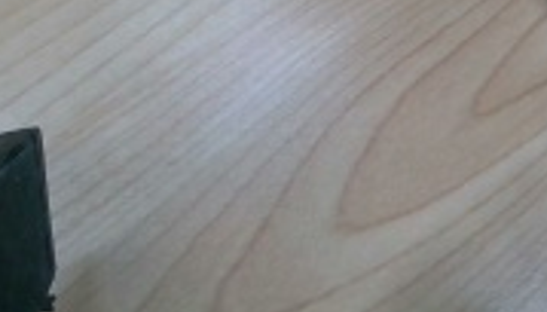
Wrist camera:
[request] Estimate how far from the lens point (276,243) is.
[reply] 115 millimetres
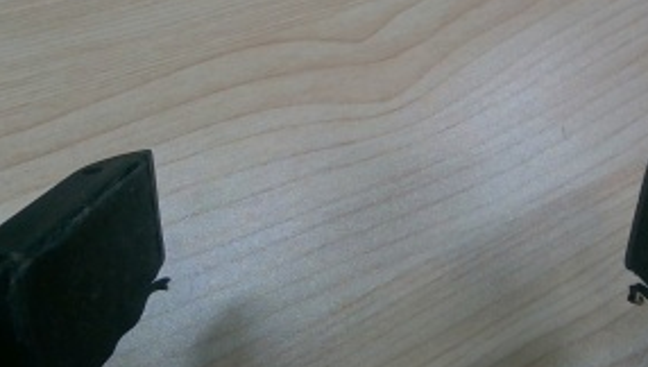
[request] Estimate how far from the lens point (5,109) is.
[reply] 147 millimetres
